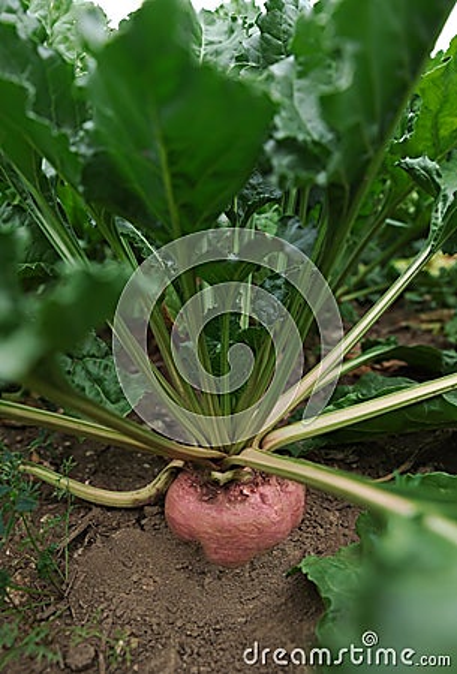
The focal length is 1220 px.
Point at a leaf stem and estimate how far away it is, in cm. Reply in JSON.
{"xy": [107, 495], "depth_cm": 99.6}
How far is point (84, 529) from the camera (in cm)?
98.0
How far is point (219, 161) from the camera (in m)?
0.79
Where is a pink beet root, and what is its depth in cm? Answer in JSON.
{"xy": [234, 514], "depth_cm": 94.3}
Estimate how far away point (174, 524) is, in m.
0.96
